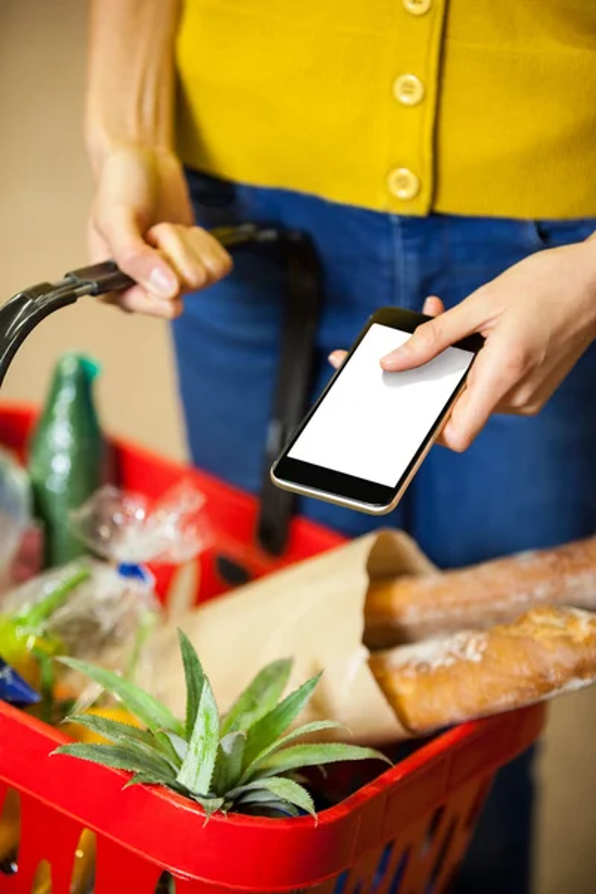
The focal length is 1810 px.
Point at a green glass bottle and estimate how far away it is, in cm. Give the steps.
Pixel: (66, 455)
Endpoints: (55, 565), (76, 355)
Apparent span = √((76 - 55)² + (565 - 355)²) = 211 px
Actual span ≈ 17.4 cm
Distance from the camera = focal length · actual span / apparent span = 1810 · 17.4 / 211 = 149.3 cm
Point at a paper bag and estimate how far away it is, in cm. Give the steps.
Pixel: (297, 632)
Endpoints: (145, 680), (434, 572)
Apparent span = √((434 - 145)² + (680 - 572)²) = 309 px
Actual span ≈ 21.4 cm
Distance from the camera = focal length · actual span / apparent span = 1810 · 21.4 / 309 = 125.4 cm
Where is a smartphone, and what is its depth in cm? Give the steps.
Pixel: (374, 419)
Endpoints: (315, 496), (471, 335)
Apparent span = √((471 - 315)² + (496 - 335)²) = 224 px
Actual span ≈ 13.3 cm
Distance from the camera = focal length · actual span / apparent span = 1810 · 13.3 / 224 = 107.5 cm
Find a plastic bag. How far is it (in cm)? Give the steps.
Pixel: (143, 526)
Endpoints: (72, 525), (207, 526)
Apparent span = √((207 - 72)² + (526 - 525)²) = 135 px
Actual span ≈ 10.7 cm
Distance from the camera = focal length · actual span / apparent span = 1810 · 10.7 / 135 = 143.5 cm
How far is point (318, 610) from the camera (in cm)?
123.9
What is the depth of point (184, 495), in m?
1.451
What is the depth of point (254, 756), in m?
1.109
